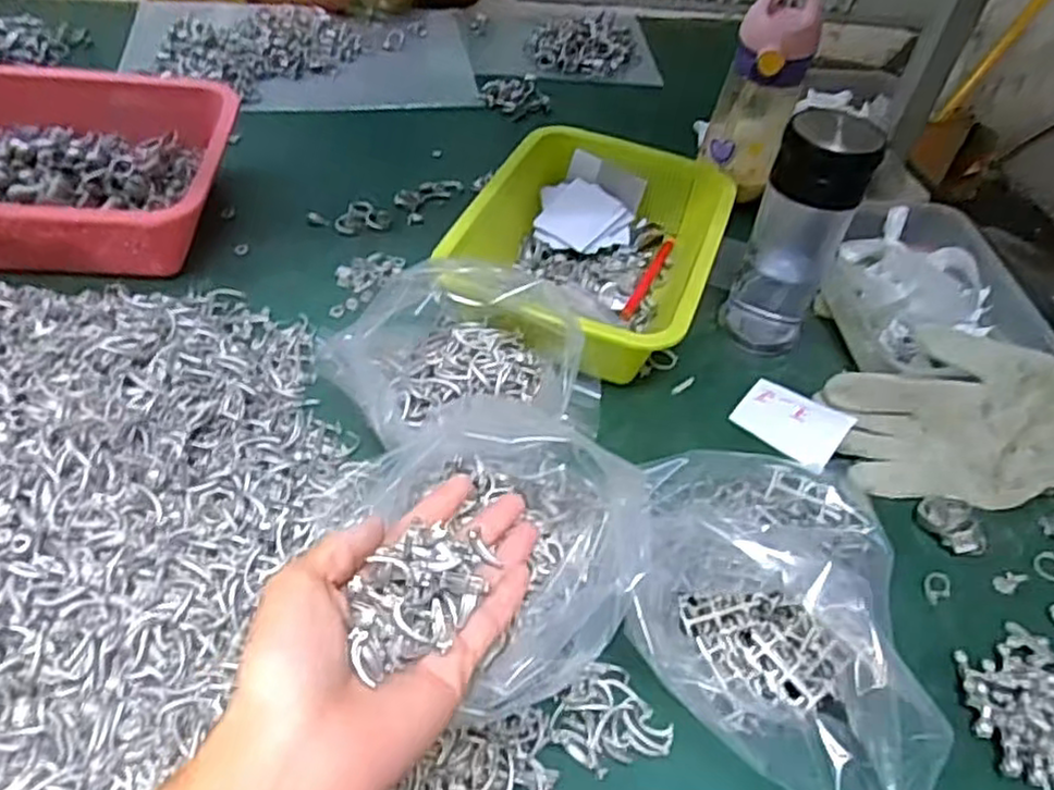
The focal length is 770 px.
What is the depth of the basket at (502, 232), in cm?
65.7
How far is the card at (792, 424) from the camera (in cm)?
58.1
